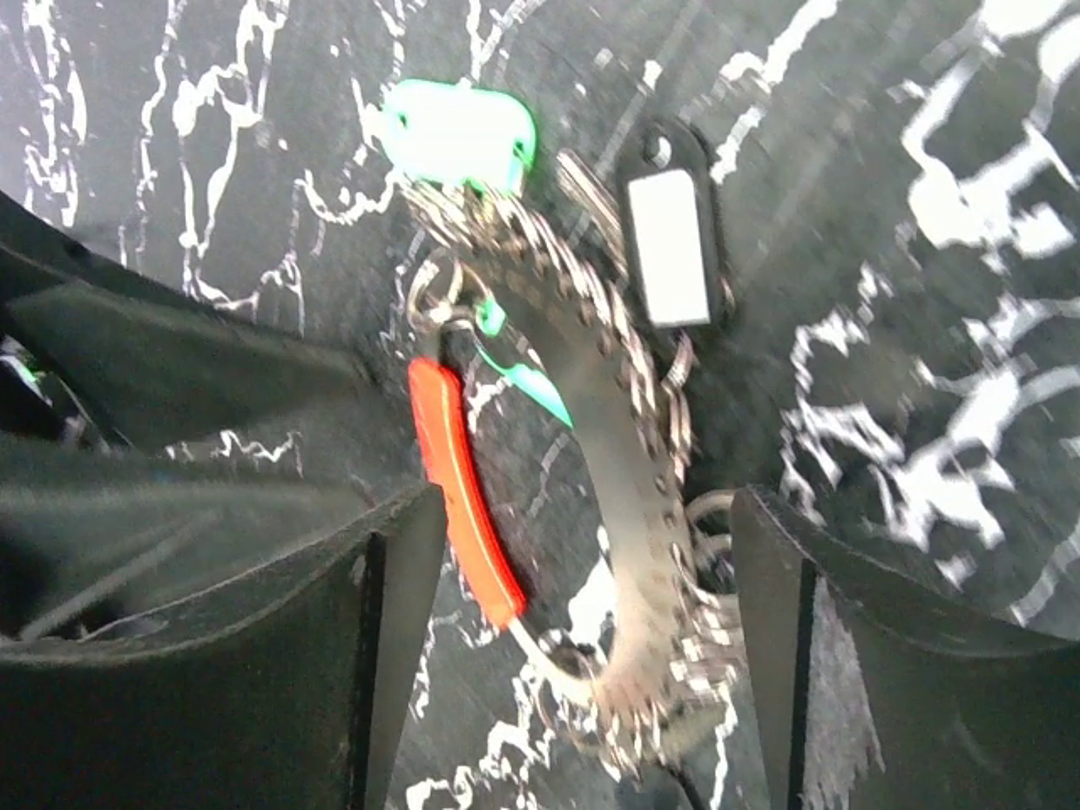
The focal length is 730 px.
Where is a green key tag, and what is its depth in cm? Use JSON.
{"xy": [459, 130], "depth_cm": 17.7}
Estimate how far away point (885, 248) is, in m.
0.13
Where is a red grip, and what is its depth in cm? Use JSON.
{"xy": [439, 417], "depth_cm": 20.8}
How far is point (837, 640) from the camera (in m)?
0.08
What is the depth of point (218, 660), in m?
0.07
